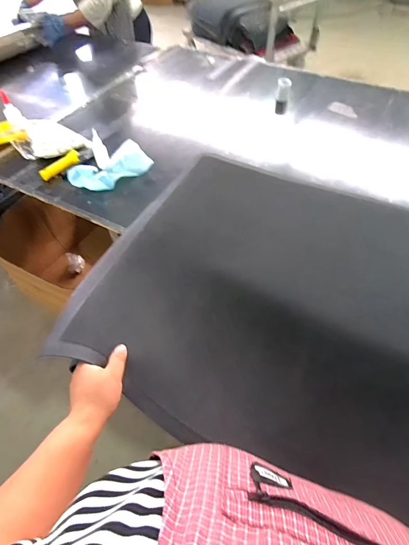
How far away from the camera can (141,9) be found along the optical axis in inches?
74.17

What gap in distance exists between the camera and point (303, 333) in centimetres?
69.1

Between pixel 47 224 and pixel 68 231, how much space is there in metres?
0.125

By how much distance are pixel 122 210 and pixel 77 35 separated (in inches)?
66.65

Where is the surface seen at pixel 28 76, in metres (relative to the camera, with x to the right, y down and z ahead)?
(-0.994, -1.109, 1.768)

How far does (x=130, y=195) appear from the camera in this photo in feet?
3.355

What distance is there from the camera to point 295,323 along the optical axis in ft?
2.296

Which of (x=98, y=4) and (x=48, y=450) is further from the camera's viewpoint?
(x=98, y=4)

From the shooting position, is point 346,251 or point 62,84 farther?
point 62,84

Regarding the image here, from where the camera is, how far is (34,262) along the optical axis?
185.1cm

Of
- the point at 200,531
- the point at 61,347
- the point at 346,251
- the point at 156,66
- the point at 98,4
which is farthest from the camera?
the point at 98,4

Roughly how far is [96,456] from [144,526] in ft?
3.933

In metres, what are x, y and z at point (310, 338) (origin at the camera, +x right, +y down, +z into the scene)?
(0.233, 0.146, 0.686)

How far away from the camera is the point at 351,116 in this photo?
1270 mm

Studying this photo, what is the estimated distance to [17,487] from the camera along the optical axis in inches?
13.43

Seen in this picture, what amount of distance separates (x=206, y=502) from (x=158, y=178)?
40.10 inches

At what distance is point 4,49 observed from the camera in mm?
1604

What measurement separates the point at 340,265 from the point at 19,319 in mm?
1558

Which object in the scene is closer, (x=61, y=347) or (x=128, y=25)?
(x=61, y=347)

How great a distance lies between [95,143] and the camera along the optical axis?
96.1cm

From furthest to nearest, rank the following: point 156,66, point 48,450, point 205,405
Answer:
point 156,66 → point 205,405 → point 48,450

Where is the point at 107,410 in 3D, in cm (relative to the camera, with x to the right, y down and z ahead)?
(-13.1, 18.6, 42.2)

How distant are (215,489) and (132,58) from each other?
2293 millimetres
